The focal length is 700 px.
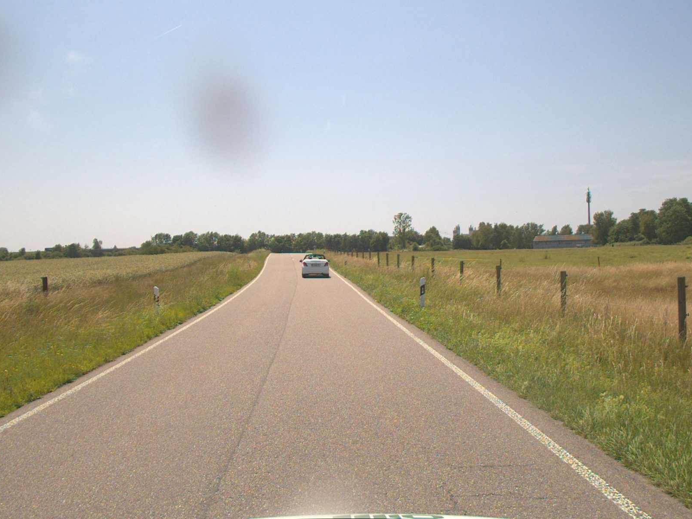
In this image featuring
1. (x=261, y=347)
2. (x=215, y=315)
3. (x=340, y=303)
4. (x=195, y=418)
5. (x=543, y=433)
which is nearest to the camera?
(x=543, y=433)

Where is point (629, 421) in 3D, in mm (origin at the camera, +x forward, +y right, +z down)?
(5829, 2371, 1294)

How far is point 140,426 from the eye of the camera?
6.77m

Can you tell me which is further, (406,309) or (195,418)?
(406,309)

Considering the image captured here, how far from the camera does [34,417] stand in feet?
25.2

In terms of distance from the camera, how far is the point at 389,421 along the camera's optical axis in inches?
261

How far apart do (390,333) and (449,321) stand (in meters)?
1.24

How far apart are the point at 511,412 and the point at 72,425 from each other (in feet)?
14.6

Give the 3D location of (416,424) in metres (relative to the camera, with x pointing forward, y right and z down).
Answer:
(6.49, 0.66, 1.47)

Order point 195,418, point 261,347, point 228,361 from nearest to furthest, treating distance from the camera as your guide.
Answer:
point 195,418
point 228,361
point 261,347

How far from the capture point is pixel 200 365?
10.7 meters

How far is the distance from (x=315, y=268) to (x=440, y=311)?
25483 mm

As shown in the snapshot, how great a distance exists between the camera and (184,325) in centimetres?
1819

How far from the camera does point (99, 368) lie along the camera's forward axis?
11160 mm

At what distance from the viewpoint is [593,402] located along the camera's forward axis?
22.4 ft

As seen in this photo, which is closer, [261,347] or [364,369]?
[364,369]

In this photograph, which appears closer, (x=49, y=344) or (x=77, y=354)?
(x=77, y=354)

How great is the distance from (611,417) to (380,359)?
5053 millimetres

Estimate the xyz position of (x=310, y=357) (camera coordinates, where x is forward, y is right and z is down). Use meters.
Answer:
(10.90, -0.55, 1.46)

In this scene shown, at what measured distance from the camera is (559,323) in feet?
46.3

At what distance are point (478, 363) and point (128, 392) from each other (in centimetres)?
494

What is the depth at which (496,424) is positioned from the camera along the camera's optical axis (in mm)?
6542

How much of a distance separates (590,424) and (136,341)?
1004cm
